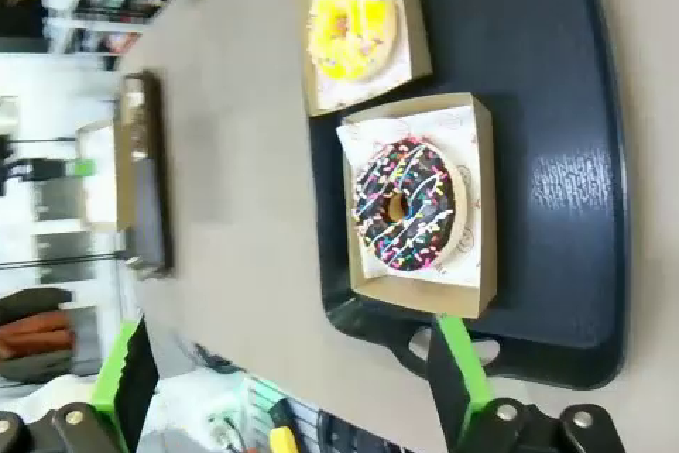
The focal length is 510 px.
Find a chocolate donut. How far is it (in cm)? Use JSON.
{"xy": [405, 205], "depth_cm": 35.6}
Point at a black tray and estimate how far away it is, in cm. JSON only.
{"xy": [514, 24], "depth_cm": 30.3}
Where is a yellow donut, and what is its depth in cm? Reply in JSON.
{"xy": [355, 13], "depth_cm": 38.4}
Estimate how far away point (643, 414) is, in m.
0.233
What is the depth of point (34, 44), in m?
3.984
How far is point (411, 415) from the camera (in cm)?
41.3
